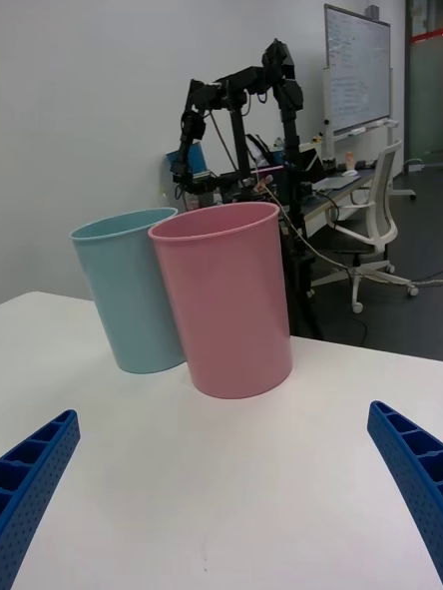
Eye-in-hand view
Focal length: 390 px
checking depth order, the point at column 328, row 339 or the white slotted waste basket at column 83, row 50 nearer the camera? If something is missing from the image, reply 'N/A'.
N/A
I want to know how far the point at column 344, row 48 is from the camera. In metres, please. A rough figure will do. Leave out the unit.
3.2
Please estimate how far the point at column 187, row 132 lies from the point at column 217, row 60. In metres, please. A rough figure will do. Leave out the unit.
1.5
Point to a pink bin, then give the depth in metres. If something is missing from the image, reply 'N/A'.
column 226, row 299, 0.4 m
